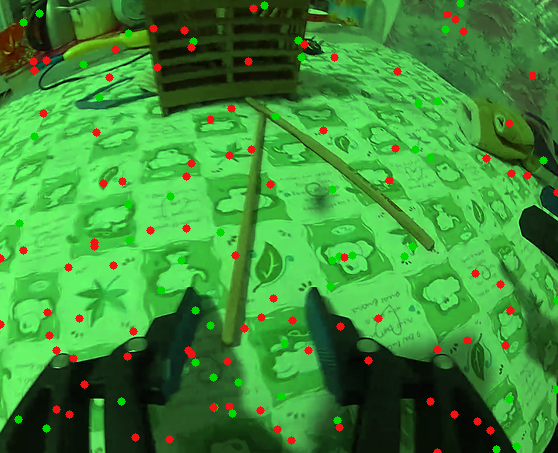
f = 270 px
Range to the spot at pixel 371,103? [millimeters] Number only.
274
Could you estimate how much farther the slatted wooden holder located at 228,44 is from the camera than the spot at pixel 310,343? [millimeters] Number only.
78
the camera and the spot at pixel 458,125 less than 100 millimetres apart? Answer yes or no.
no
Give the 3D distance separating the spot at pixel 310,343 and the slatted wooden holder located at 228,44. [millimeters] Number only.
234
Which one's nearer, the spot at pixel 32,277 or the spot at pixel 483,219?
spot at pixel 32,277
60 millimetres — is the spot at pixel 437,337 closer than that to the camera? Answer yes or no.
no
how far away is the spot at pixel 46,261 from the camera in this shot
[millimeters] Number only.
116
